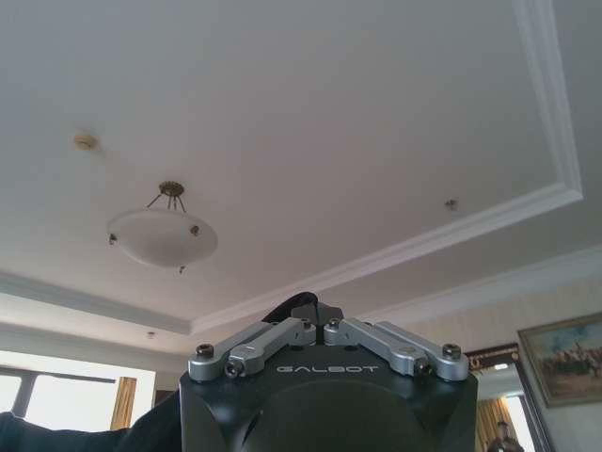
Is the camera closer to the spot at pixel (x=517, y=95) than to the spot at pixel (x=102, y=277)? Write 1 for yes and 0 for no.
=> 1
Is the camera closer to the spot at pixel (x=350, y=269) than to the spot at pixel (x=66, y=138)? Write 1 for yes and 0 for no.
=> 0
From the camera, how far is the spot at pixel (x=457, y=238) (metres)? Just the number.
=> 2.74
The spot at pixel (x=432, y=226) — depth (metres)? Just the number.
=> 2.77
Please report the distance between the lens and the spot at pixel (x=540, y=279). (Unit: metres) Just the number.
=> 3.14
Distance from the spot at pixel (x=102, y=277) to the spot at pixel (x=540, y=279) (metres)? Just the number.
=> 3.75
Based on this photo, what's the distance between the spot at pixel (x=517, y=95) and the spot at pixel (x=457, y=238) (metres)? Just the number.
=> 1.21
Please determine how far apart the spot at pixel (x=350, y=269) and the spot at pixel (x=66, y=138) are. (Unit: metres) Just the number.
=> 2.27
